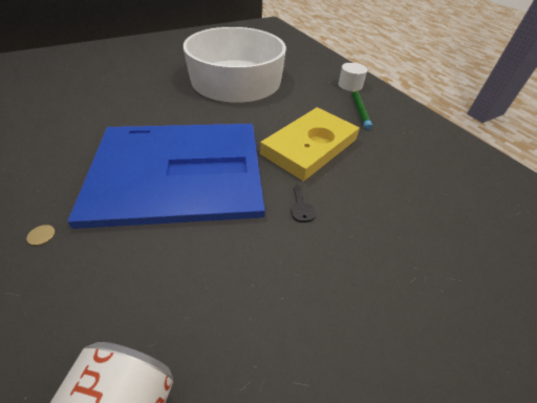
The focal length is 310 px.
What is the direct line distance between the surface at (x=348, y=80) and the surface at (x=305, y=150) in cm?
approximately 19.2cm
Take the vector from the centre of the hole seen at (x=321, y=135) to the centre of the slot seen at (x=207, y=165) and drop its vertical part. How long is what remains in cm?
approximately 13.5cm
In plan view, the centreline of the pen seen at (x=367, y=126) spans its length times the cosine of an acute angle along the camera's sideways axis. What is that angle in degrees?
approximately 90°
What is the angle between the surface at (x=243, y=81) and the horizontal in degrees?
approximately 86°
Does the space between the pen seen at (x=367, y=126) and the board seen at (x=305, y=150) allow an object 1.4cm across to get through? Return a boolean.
true
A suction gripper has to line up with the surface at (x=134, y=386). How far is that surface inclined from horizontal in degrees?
approximately 37°
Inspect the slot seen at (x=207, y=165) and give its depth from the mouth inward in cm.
approximately 0.7cm
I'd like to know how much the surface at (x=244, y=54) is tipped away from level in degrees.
approximately 84°
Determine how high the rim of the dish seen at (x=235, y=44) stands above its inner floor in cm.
approximately 4.9cm
